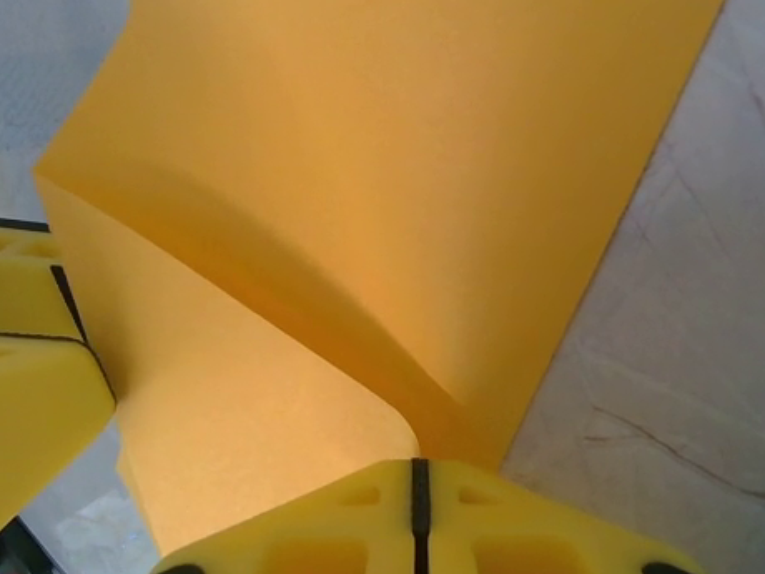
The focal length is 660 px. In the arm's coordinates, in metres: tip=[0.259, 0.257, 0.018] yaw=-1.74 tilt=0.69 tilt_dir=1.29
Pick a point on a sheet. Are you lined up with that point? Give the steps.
Sheet: pixel (434, 95)
Spot straight below the gripper: (449, 470)
Offset right in the image ~ -0.003 m
Offset up in the image ~ 0.054 m
Image right, in the arm's axes = (cos(yaw), sin(yaw)) = (cos(-1.74), sin(-1.74)) = (-0.168, -0.986)
Image up, in the arm's axes = (-sin(yaw), cos(yaw)) = (0.986, -0.168)
Move = offset right * image right + offset up * image up = -0.003 * (-0.168, -0.986) + 0.054 * (0.986, -0.168) = (0.054, -0.006) m
Target = tip + move = (0.259, 0.257) + (0.054, -0.006) = (0.313, 0.251) m
Length of the move = sqrt(0.054**2 + (-0.006)**2) = 0.054 m
Lined up (within 0.02 m)? 0.054 >= 0.02, so no
